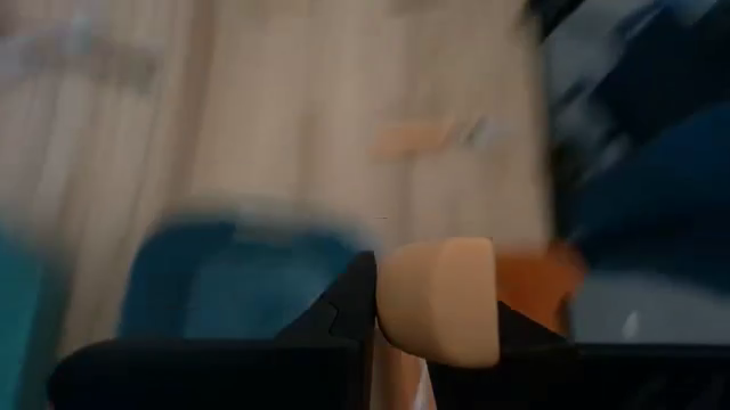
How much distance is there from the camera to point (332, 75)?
470 millimetres

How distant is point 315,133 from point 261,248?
15.1 cm

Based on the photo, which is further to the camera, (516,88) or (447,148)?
(516,88)

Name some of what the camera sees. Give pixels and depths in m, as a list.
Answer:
- orange-handled utensil [439, 298]: 0.062 m

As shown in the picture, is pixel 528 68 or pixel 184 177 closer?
pixel 184 177

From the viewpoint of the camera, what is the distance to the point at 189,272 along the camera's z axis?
367mm

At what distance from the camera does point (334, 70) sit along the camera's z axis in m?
0.473

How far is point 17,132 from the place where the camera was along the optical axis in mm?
368

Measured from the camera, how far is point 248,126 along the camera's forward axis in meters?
0.428

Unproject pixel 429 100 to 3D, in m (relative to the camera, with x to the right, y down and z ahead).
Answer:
(0.084, -0.145, 0.498)

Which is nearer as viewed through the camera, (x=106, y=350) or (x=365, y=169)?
(x=106, y=350)

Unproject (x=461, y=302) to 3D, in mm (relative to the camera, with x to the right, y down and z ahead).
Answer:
(16, 16, 61)

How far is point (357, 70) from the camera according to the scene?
0.481 m

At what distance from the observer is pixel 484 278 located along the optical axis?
0.061 metres

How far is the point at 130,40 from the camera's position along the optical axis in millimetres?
416

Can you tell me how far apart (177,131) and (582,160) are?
545 millimetres

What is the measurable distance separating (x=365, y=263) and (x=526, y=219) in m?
0.455

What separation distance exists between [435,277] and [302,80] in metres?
0.441
